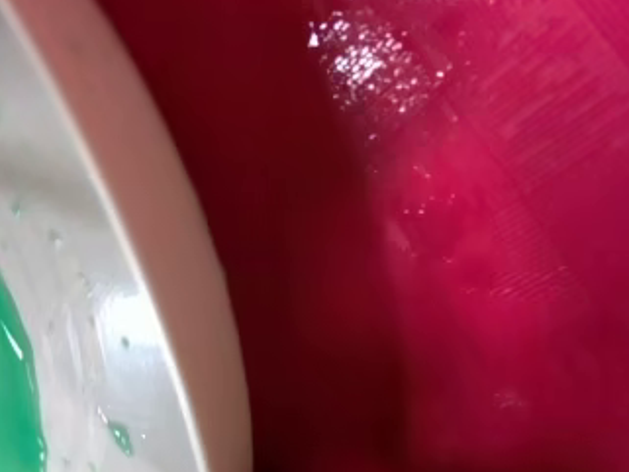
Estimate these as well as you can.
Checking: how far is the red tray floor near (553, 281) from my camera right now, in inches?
It's roughly 2.5 in from the lens.

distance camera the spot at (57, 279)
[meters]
Somewhere near 0.096 m.

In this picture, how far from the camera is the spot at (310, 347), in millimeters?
Maybe 79 mm.

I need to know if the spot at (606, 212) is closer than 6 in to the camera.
Yep.

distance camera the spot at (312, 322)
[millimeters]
The camera is 78 mm from the spot at (312, 322).

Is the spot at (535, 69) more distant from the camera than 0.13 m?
Nope.

